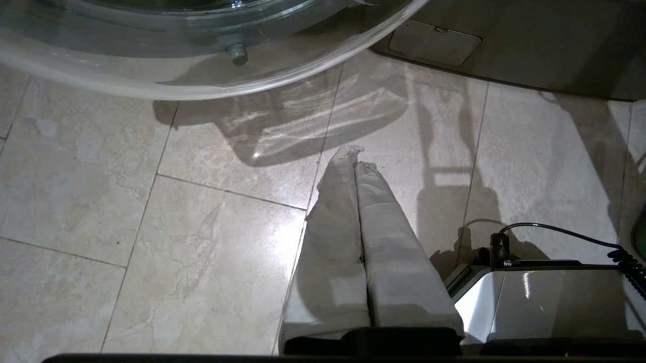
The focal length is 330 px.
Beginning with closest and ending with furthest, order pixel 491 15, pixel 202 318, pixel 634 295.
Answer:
1. pixel 634 295
2. pixel 491 15
3. pixel 202 318

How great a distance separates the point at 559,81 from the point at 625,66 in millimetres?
106

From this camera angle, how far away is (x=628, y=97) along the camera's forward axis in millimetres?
732

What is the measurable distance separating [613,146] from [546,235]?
0.267 m

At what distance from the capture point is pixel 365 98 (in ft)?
2.475

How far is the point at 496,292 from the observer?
0.462 m

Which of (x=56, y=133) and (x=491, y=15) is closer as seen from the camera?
(x=491, y=15)

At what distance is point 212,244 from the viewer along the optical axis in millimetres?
709

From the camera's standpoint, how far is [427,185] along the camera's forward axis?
72.9cm

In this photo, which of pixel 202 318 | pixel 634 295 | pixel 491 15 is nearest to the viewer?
pixel 634 295

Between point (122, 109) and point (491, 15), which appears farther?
point (122, 109)

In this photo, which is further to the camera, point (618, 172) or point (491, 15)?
point (618, 172)

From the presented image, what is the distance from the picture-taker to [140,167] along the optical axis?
72.7 cm

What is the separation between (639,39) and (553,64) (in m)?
0.125

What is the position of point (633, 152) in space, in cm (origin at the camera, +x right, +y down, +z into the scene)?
(71.6, -7.9, 74.3)

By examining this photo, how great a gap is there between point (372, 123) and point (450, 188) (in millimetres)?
227

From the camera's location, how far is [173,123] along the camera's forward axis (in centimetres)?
74.0

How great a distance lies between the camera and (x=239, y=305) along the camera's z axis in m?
0.694

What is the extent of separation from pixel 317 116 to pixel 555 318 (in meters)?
0.564

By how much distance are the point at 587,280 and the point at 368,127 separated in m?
0.475

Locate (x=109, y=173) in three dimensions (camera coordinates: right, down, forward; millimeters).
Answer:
(-470, -28, 725)

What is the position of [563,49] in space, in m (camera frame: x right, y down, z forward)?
(0.451, -0.255, 0.602)

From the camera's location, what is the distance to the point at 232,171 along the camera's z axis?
72.9 cm
